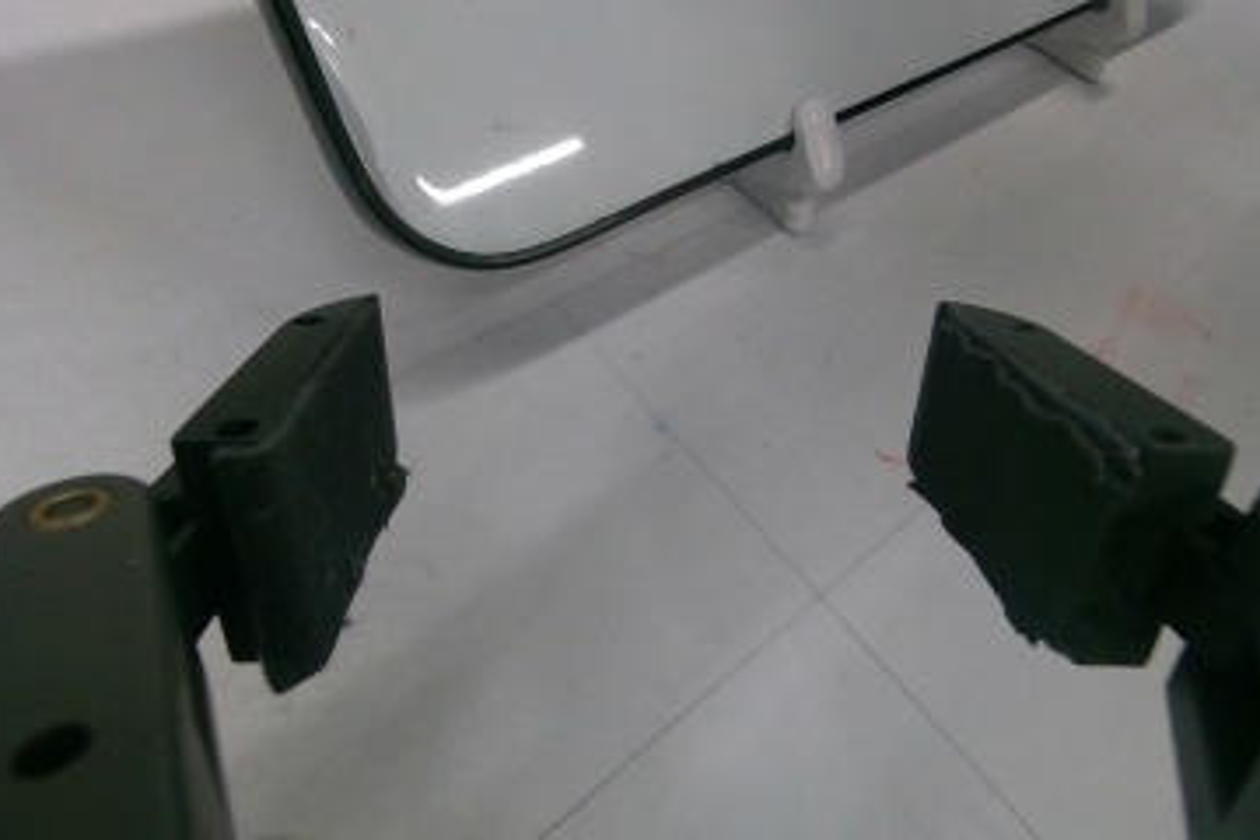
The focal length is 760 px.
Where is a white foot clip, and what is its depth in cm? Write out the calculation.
Pixel: (785, 180)
Edges: (766, 208), (838, 132)
Size in the image = sqrt((838 - 766)^2 + (208 - 132)^2) = 105 px
Real size: about 2.8 cm
Distance from the camera = focal length * real size / size in the image = 760 * 2.8 / 105 = 20.3 cm
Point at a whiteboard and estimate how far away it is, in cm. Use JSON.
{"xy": [533, 113], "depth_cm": 15.3}
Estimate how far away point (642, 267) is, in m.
0.198
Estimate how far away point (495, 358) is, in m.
0.176
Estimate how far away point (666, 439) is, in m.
0.171
